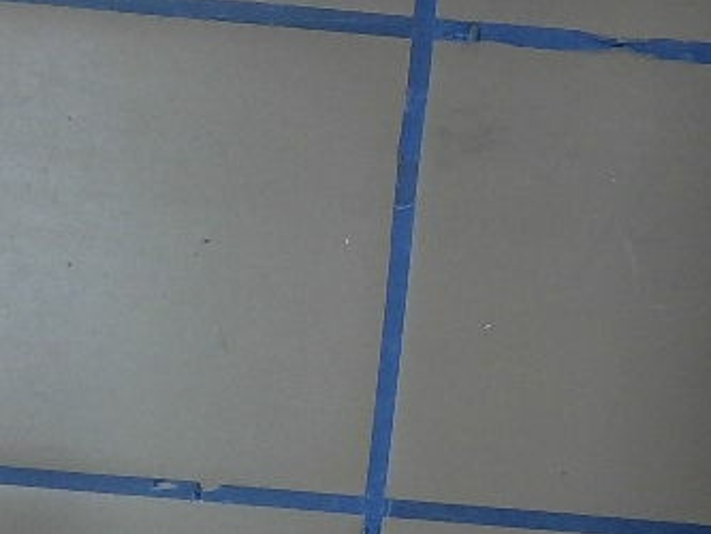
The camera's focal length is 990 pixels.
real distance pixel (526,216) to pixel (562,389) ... 0.090 meters
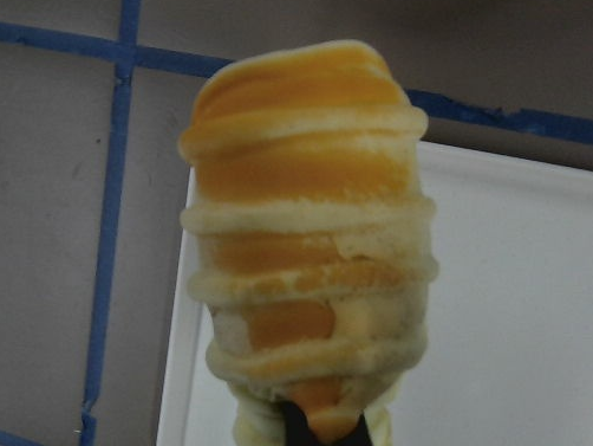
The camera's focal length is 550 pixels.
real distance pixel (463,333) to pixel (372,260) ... 0.147 meters
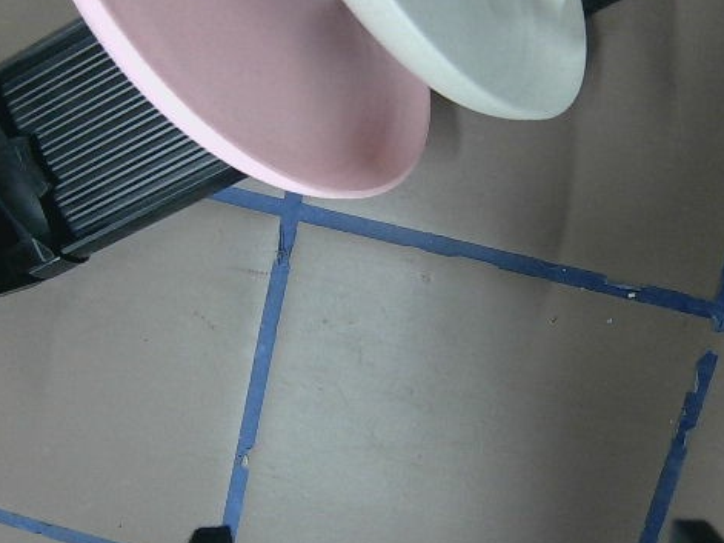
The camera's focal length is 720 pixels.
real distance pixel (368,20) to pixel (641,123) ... 0.200 meters
